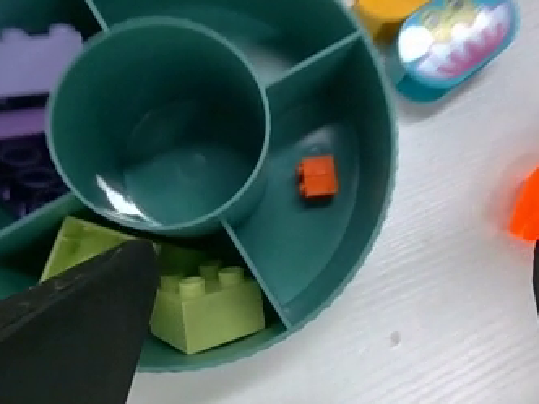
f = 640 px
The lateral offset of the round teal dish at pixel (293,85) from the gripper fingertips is 2.0 centimeters to the left.
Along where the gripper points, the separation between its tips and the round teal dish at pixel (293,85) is 9.0 centimeters.
